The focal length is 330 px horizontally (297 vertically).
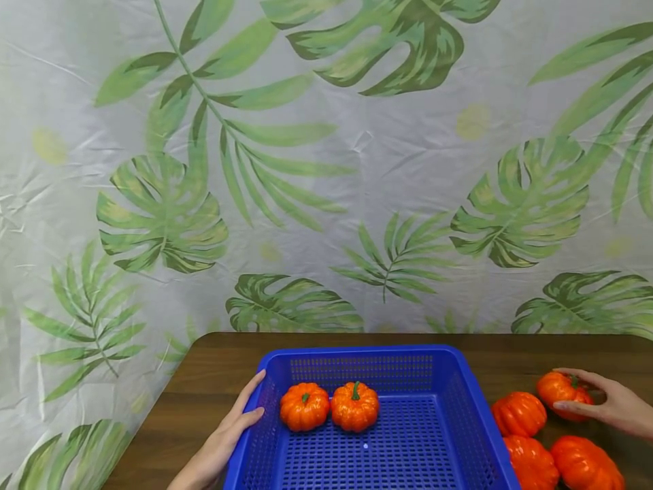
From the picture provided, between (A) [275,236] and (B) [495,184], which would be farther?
(A) [275,236]

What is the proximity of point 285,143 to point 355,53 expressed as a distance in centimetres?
16.6

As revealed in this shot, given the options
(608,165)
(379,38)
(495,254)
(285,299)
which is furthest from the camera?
(285,299)

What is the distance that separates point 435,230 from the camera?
0.554m

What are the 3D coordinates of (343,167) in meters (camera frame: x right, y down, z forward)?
(0.028, -0.136, 0.520)

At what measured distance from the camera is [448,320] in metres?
0.694

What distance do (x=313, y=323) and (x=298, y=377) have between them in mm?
167

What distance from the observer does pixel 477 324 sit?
0.697 metres

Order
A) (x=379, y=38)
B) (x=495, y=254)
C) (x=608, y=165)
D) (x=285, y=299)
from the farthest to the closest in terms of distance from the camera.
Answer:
(x=285, y=299) → (x=495, y=254) → (x=608, y=165) → (x=379, y=38)

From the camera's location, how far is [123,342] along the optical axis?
22.27 inches

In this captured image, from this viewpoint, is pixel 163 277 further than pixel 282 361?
Yes

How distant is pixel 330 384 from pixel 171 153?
1.665ft

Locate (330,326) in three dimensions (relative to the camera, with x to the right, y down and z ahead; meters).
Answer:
(0.009, 0.203, 0.740)

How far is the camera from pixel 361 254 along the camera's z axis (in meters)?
0.608

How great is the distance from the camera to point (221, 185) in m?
0.576

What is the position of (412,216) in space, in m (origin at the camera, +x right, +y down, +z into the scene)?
(0.144, -0.052, 0.540)

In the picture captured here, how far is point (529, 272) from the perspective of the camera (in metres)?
0.602

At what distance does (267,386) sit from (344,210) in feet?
1.129

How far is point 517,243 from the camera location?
0.579 m

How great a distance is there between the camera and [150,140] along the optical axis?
517mm

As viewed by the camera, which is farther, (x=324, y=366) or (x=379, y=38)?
(x=324, y=366)

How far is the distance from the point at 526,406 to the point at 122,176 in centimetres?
74.3

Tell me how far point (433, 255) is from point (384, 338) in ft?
0.839
